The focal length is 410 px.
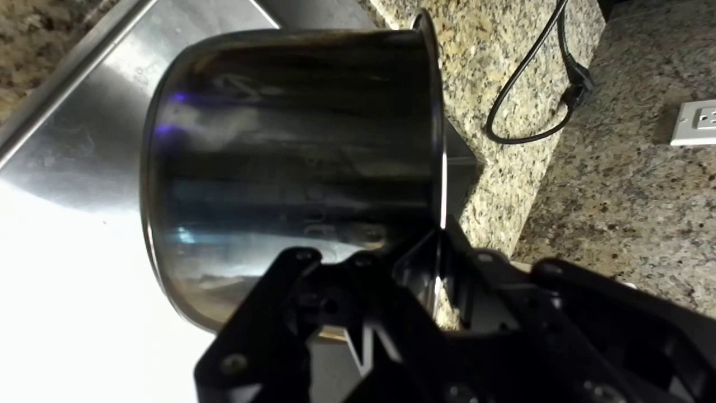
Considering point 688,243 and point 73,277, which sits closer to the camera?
point 73,277

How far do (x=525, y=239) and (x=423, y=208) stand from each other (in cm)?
47.1

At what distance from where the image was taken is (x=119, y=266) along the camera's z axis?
41.5 centimetres

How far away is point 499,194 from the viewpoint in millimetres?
543

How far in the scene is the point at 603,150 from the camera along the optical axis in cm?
57.1

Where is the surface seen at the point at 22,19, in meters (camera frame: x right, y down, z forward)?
(-0.195, -0.106, 0.237)

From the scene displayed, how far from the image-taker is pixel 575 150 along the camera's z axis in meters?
0.60

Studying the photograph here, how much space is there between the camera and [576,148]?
0.60 meters

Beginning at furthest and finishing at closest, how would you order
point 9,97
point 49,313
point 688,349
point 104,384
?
point 104,384, point 49,313, point 9,97, point 688,349

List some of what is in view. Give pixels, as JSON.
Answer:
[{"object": "black power cord", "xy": [577, 84]}]

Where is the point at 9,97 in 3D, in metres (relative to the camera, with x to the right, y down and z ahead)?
(-0.201, -0.060, 0.235)

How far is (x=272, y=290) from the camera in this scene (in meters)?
0.11

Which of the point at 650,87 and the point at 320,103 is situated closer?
the point at 320,103

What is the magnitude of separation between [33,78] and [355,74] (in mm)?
210

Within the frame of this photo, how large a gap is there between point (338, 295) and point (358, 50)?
0.322 ft

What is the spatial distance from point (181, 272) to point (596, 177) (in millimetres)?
557

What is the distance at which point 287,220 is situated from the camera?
0.15 metres

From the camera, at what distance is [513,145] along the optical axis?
55.7cm
